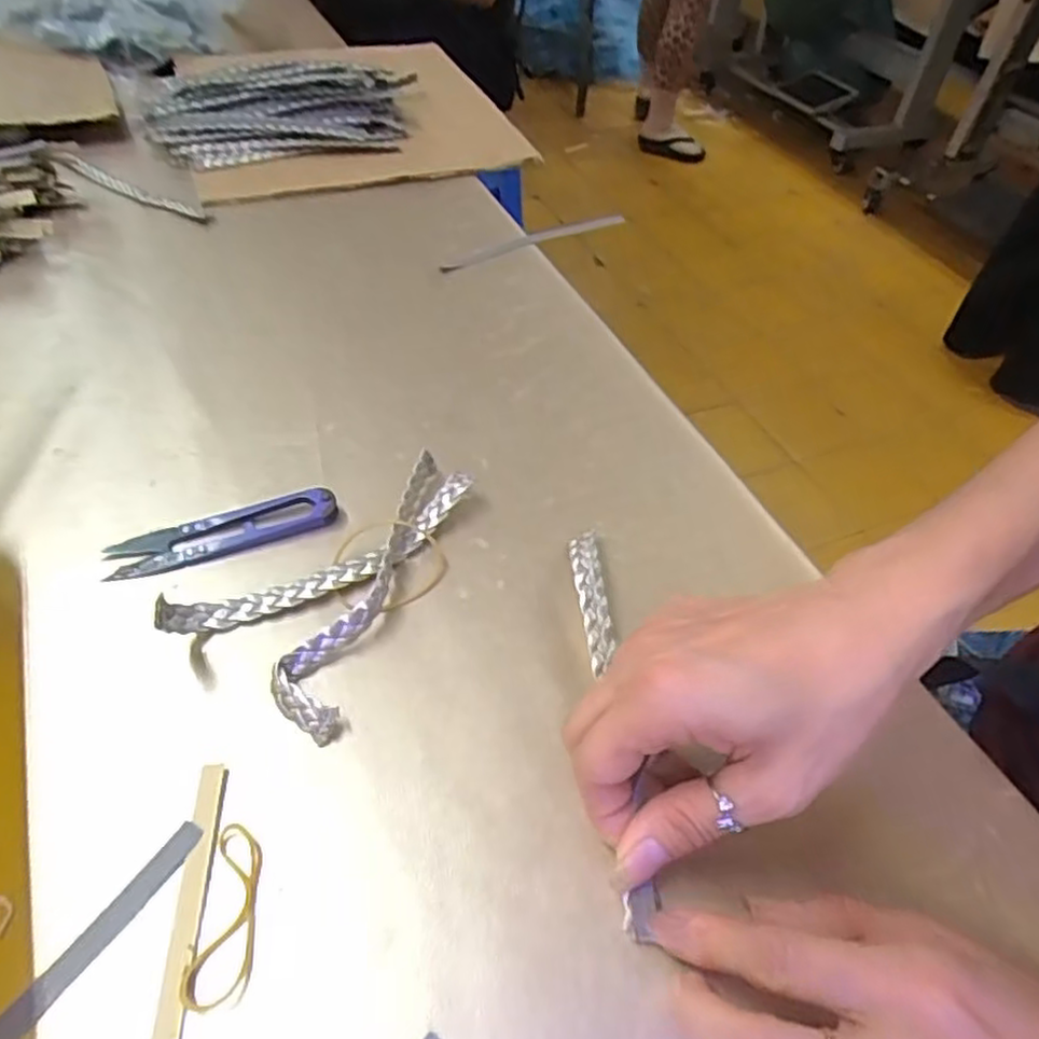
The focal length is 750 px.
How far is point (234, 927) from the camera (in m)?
0.240
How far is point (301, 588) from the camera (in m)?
0.323
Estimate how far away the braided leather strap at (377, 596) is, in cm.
32.6
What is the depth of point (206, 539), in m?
0.335
